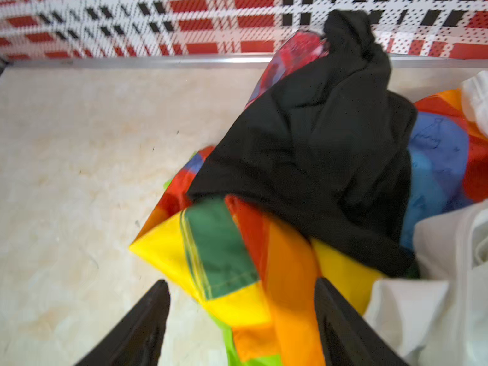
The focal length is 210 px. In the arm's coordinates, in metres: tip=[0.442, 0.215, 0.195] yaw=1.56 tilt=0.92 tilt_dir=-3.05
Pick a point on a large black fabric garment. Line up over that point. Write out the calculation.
Large black fabric garment: pixel (310, 155)
Spot straight below the gripper: (254, 288)
Error right in the image: about 0.053 m
Error up in the image: about 0.100 m
Image right, in the arm's axes = (cos(yaw), sin(yaw)) = (cos(1.56), sin(1.56)) = (0.011, 1.000)
Image up, in the arm's axes = (-sin(yaw), cos(yaw)) = (-1.000, 0.011)
Move = error right * image right + error up * image up = 0.053 * (0.011, 1.000) + 0.100 * (-1.000, 0.011) = (-0.099, 0.054) m
Target = tip + move = (0.442, 0.215) + (-0.099, 0.054) = (0.343, 0.269) m
Length of the move = sqrt((-0.099)^2 + 0.054^2) = 0.113 m
Already lined up (within 0.02 m)? 0.113 >= 0.02, so no
